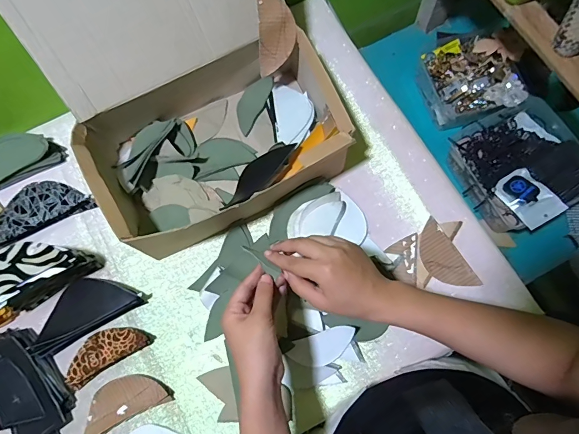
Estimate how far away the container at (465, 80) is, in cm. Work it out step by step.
Endpoints: (421, 92), (517, 59)
True size ≈ 19.1 cm
Apparent size = √((517 − 421)² + (92 − 59)²) = 102 px
Focal length ≈ 370 px
Distance from the camera = focal length × true size ÷ apparent size = 370 × 19.1 ÷ 102 = 69.3 cm
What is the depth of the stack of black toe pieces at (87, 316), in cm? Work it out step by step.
Endpoints: (33, 351), (139, 292)
True size ≈ 16.8 cm
Apparent size = √((139 − 33)² + (351 − 292)²) = 121 px
Distance from the camera = focal length × true size ÷ apparent size = 370 × 16.8 ÷ 121 = 51.4 cm
